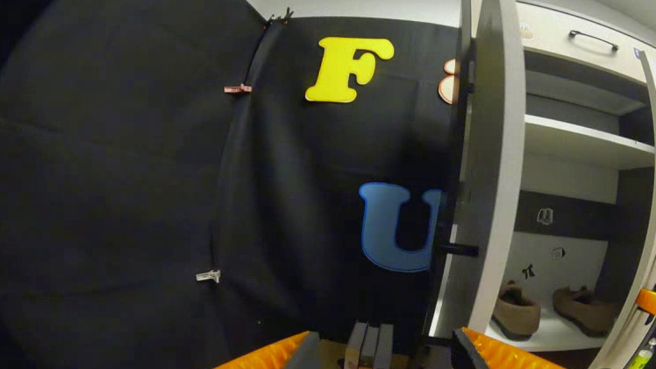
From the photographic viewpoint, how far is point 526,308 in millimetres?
381

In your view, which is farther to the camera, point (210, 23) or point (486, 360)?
point (210, 23)

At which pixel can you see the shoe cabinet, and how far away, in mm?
(580, 146), 420 mm

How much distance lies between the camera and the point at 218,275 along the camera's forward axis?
2.872 feet

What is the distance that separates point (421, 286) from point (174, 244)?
78.9 centimetres

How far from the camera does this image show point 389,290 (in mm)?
863

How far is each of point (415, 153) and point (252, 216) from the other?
1.934 feet

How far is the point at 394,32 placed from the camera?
2.988 feet

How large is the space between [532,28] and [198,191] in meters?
0.983

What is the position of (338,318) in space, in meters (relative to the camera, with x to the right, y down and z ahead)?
(0.016, 0.534, 0.889)

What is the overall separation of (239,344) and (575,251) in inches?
46.87

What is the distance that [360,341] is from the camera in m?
0.541

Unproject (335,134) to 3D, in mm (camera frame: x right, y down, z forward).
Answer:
(21, -187, 915)

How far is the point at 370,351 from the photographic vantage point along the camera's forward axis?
1.626 ft

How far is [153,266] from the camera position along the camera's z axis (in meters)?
0.616

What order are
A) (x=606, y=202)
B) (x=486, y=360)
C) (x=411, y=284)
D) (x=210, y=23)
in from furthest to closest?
1. (x=411, y=284)
2. (x=210, y=23)
3. (x=606, y=202)
4. (x=486, y=360)

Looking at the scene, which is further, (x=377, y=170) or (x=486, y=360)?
(x=377, y=170)

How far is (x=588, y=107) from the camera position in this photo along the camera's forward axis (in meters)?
0.508
